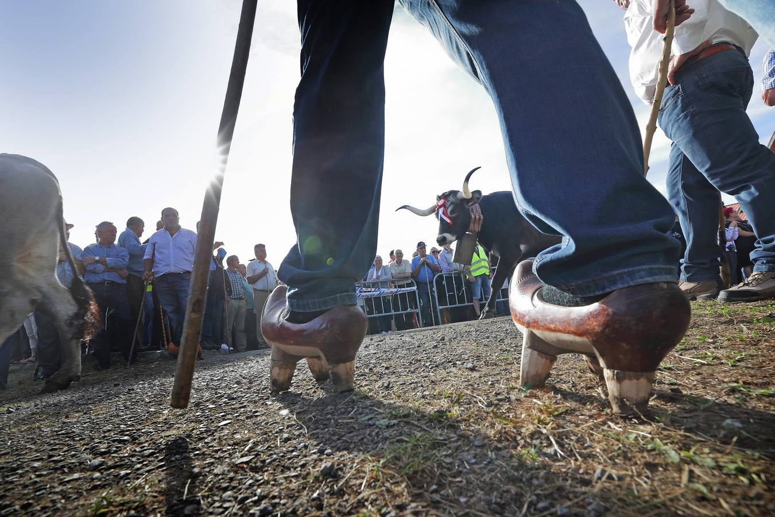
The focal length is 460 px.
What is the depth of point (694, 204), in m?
2.84
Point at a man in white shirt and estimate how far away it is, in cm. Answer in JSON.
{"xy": [170, 268], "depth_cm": 487.6}
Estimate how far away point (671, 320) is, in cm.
135.0
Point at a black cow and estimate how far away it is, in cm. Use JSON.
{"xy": [493, 230], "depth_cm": 482.9}
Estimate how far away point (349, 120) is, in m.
1.83
